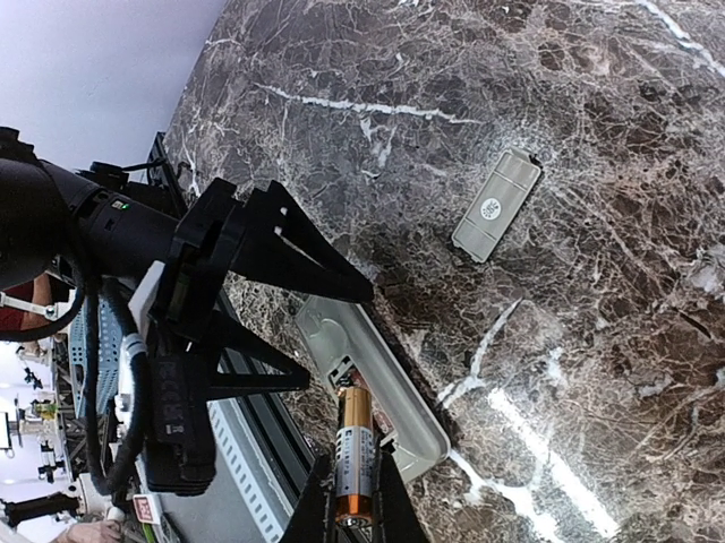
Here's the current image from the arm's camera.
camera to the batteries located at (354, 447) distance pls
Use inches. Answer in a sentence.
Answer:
The batteries located at (354, 447) lies at roughly 3.7 inches from the camera.
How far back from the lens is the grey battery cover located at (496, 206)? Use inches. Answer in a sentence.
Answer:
The depth of the grey battery cover located at (496, 206) is 7.1 inches.
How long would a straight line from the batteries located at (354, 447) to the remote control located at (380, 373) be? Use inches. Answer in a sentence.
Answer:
A straight line from the batteries located at (354, 447) to the remote control located at (380, 373) would be 4.4 inches long.
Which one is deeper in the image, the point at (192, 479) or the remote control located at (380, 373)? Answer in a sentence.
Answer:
Of the remote control located at (380, 373) and the point at (192, 479), the camera is farther from the remote control located at (380, 373).
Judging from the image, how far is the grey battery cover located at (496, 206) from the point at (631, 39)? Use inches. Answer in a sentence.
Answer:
The grey battery cover located at (496, 206) and the point at (631, 39) sit about 4.6 inches from each other.
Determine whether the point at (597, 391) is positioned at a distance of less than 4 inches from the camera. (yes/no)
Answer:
No
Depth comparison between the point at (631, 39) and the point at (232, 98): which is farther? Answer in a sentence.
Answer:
Comparing how far the point at (631, 39) and the point at (232, 98) are from the camera, the farther is the point at (232, 98).
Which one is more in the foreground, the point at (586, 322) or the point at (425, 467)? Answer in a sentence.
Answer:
Between the point at (586, 322) and the point at (425, 467), the one closer to the camera is the point at (586, 322).
